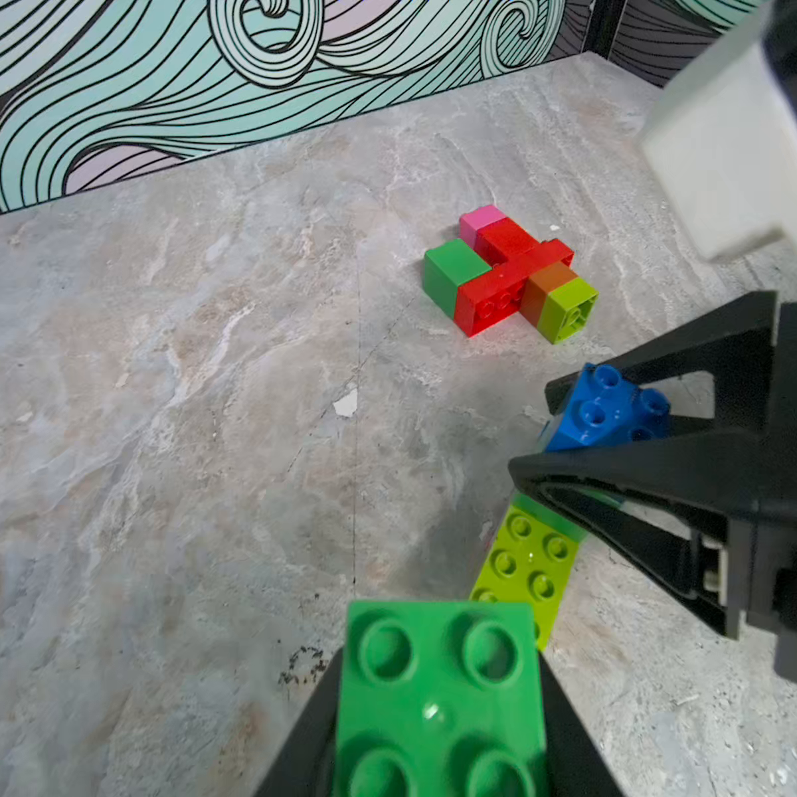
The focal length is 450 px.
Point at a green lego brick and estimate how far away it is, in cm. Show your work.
Position in the image: (438, 726)
Edges: (339, 699), (540, 699)
Span in pixels = 540 - 339 = 201 px
True span: about 3.0 cm
Distance from the camera = focal length * true span / span in pixels = 450 * 3.0 / 201 = 6.7 cm
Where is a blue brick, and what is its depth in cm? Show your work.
Position in the image: (616, 413)
Edges: (564, 408), (665, 398)
Span in pixels = sqrt((665 - 564)^2 + (408 - 398)^2) = 101 px
True span: about 3.4 cm
Distance from the camera = focal length * true span / span in pixels = 450 * 3.4 / 101 = 15.1 cm
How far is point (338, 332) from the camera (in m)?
0.318
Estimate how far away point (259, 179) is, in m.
0.414
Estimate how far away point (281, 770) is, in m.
0.060
